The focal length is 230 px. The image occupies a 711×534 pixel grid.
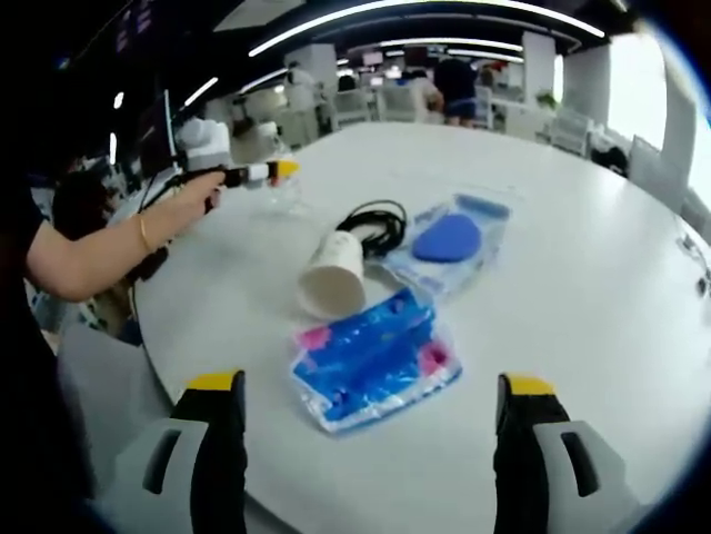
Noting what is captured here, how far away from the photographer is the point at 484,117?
2100 mm

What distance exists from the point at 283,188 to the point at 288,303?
0.726ft

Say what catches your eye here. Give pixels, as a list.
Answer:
- table (579,289)

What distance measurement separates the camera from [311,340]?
8.74 inches

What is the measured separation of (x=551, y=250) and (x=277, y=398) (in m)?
0.396

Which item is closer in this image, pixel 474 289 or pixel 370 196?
pixel 474 289

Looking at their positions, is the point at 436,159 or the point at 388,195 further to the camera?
the point at 436,159

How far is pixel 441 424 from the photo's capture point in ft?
0.516

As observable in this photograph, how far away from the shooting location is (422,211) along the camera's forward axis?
14.47 inches

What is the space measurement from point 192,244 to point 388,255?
44.0 centimetres

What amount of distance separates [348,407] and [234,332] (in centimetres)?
16.9

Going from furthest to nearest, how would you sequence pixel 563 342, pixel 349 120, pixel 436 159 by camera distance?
pixel 349 120
pixel 436 159
pixel 563 342

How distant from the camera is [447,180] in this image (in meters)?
0.439

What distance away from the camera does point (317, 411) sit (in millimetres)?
161

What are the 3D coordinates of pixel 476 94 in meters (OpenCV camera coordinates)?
(1.181, -1.932, 1.827)

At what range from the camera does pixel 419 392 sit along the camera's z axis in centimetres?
17.7

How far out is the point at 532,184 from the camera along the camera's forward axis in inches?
16.29

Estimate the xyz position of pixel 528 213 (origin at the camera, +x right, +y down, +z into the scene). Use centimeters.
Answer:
(28.4, -10.3, 33.9)
